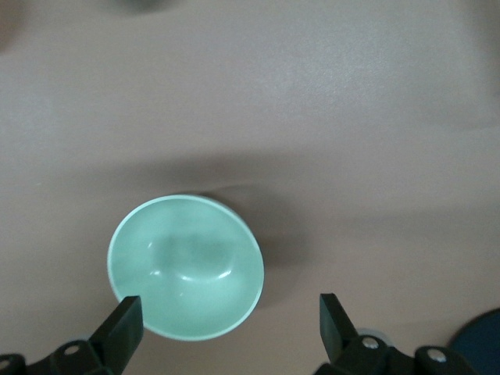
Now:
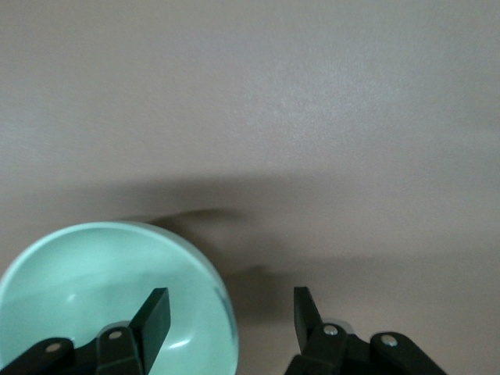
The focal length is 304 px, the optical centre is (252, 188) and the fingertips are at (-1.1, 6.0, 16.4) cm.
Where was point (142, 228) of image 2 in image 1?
[203, 199]
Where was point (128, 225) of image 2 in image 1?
[190, 196]
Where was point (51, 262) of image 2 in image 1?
[139, 226]
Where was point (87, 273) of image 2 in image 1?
[165, 232]
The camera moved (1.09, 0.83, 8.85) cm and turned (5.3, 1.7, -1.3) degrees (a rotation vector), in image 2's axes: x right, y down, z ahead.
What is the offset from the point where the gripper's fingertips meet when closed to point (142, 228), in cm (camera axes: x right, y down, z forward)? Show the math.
In image 1: (203, 199)
Lens distortion: small
Without the rotation = (203, 199) rotated by (-5.3, -1.7, 1.3) degrees = (193, 226)
Parallax in x = 193 - 142 = 51 px
Pixels from centre = 193 - 252 = -59 px
Depth = (focal length · move right - pixels from centre · move ahead) / parallax = (304 · 1.09 - (-59) · 8.85) / 51 = (331.36 - (-522.15)) / 51 = 853.51 / 51 = 16.7 cm
Right of the camera = (x - centre x) · depth / focal length = (142 - 252) · 16.7 / 304 = -6.0 cm
Down from the camera = (y - centre y) · depth / focal length = (228 - 188) · 16.7 / 304 = 2.2 cm
From the fingertips = (right, down, depth) - fingertips = (-6.0, 2.2, 16.7) - (-1.1, 6.0, 16.4) = (-4.9, -3.8, 0.3) cm
If I closed now, would that point be between the fingertips? no
